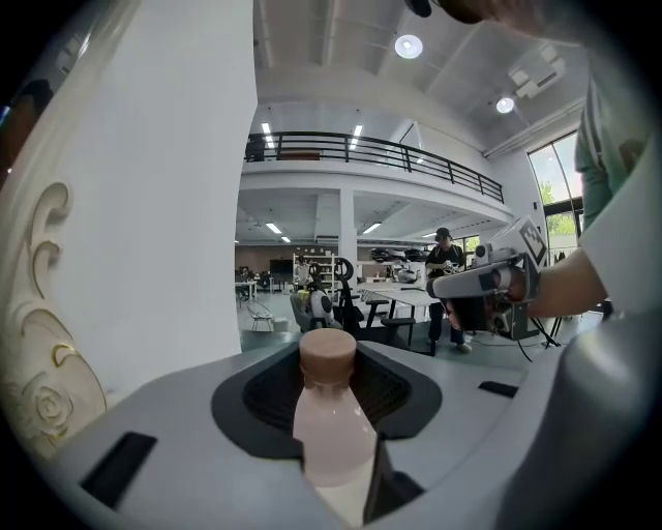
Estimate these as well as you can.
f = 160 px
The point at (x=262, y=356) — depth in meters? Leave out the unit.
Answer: 0.08
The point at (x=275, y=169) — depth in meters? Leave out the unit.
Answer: 2.22
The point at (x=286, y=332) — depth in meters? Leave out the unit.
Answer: 2.47
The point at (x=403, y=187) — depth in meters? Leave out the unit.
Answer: 2.57
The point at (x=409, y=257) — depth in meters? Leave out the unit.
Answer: 2.77
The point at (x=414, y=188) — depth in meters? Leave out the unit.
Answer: 2.61
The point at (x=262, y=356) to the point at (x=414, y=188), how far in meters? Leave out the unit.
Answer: 3.38
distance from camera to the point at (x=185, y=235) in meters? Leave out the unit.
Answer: 0.30
